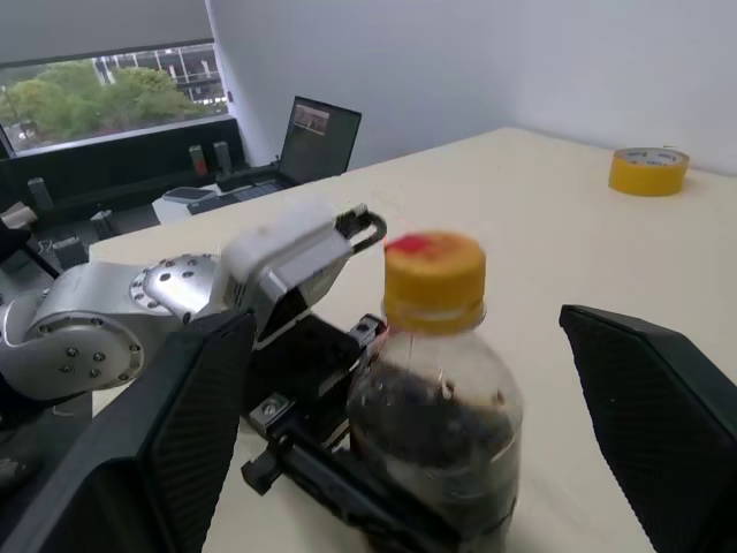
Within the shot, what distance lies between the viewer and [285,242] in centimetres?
15.1

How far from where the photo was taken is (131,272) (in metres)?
0.24

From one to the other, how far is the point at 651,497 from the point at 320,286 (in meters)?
0.14

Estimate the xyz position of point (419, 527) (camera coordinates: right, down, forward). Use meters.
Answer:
(0.018, 0.080, 0.146)

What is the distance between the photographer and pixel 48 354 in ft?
0.73

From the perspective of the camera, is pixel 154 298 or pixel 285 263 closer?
pixel 285 263

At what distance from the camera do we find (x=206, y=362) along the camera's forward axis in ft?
0.24

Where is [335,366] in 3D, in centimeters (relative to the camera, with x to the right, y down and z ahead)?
(-1.1, 3.6, 18.3)

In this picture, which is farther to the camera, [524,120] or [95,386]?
[524,120]

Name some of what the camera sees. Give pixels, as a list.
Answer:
- dark drink (427, 434)

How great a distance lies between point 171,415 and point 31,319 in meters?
0.23

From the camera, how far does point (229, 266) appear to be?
149 millimetres

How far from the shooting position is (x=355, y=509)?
15.2 centimetres

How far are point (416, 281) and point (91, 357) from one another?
0.19 metres

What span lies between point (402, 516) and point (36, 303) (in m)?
0.22

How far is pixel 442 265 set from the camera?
12.2 centimetres

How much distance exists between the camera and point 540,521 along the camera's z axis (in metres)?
0.23

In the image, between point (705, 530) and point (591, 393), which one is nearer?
point (705, 530)
